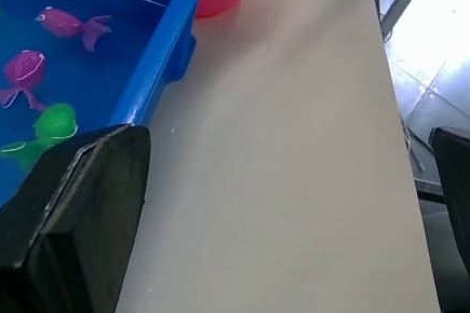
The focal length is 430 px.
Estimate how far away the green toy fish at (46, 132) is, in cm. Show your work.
Actual span ~ 3.5 cm
Edges: (16, 159), (73, 110)
Span in the image = sqrt((73 - 16)**2 + (159 - 110)**2) = 75 px
Depth = focal length * actual span / span in the image = 430 * 3.5 / 75 = 20.1 cm
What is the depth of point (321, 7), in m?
0.38
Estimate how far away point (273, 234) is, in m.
0.24
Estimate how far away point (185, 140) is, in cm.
25.9
